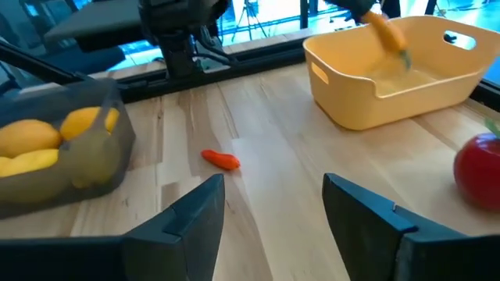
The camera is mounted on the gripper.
What's the sideways direction that gets the gripper in line with the carrot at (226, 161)?
Answer:
Left
If the robot picked up the red fruit at (476, 165), which horizontal direction would it need to carry it to reach the yellow basket at (363, 102)?
Answer:
Left
Answer up or down. In the frame, which way is the yellow basket at (363, 102) from the carrot?
Answer:
Up
In camera depth, does carrying the red fruit at (476, 165) to the carrot take it farther from the lens or closer to the lens?
Answer:
Farther
Considering only the image's vertical axis, to reach the yellow basket at (363, 102), which way does the red fruit at (476, 165) need to move?
Answer:
Up
